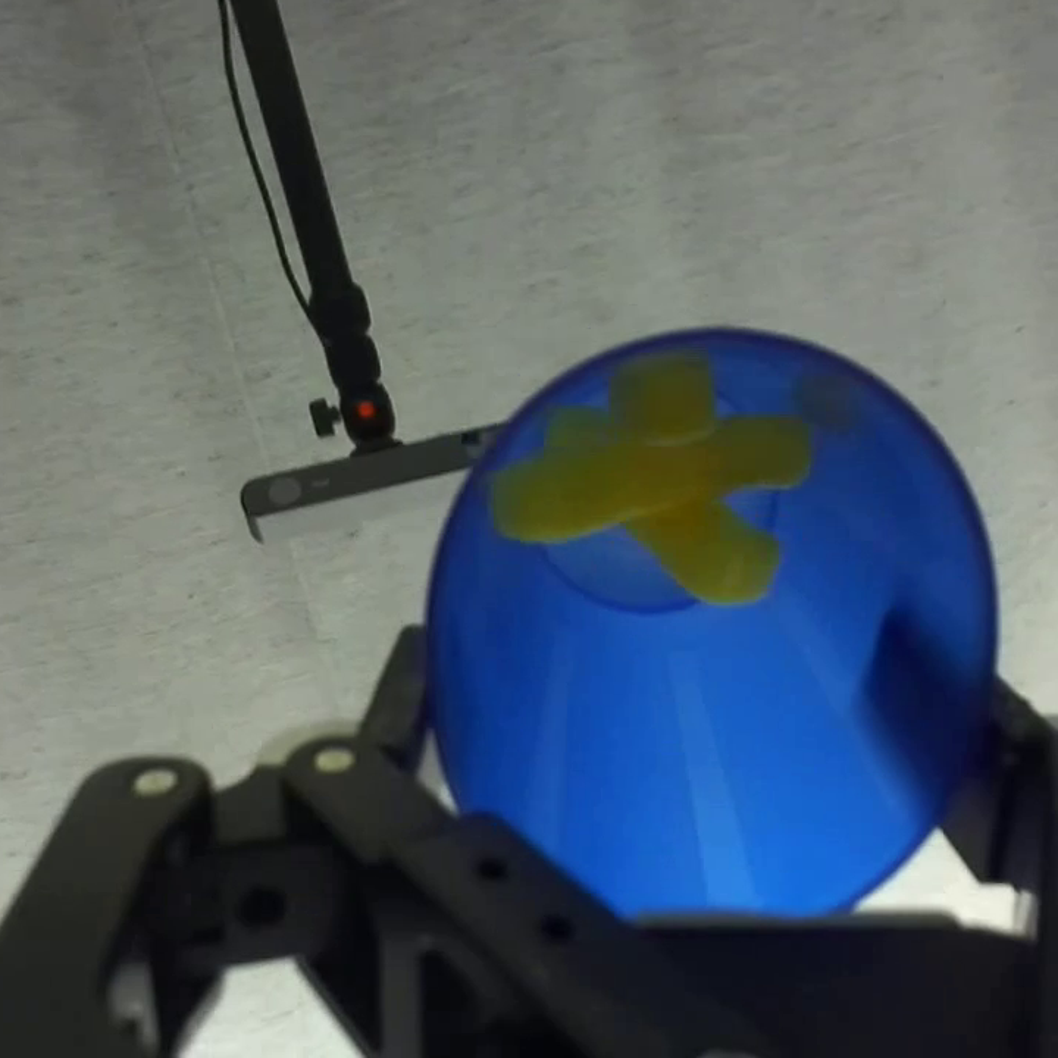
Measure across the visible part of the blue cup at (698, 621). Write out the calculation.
True size ≈ 7.2 cm
Edges: (426, 624), (996, 619)
Apparent size = √((996 − 426)² + (624 − 619)²) = 570 px
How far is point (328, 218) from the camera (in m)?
0.660
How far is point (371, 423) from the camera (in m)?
0.649
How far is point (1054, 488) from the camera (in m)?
1.110
